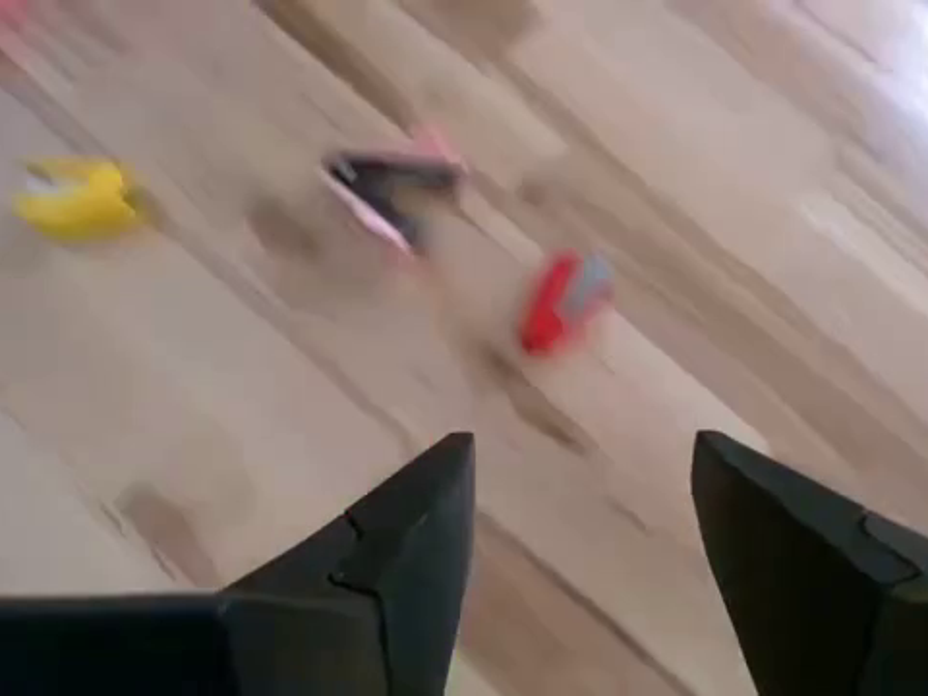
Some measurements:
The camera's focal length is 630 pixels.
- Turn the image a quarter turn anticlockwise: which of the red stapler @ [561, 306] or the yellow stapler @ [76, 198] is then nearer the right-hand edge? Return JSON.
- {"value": "the red stapler"}
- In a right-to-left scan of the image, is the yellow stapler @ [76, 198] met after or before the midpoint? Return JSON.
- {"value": "after"}
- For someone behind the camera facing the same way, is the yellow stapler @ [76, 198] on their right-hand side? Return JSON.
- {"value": "no"}
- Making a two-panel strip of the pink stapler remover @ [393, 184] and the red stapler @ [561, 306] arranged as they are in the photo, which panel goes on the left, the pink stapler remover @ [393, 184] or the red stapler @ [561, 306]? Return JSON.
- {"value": "the pink stapler remover"}
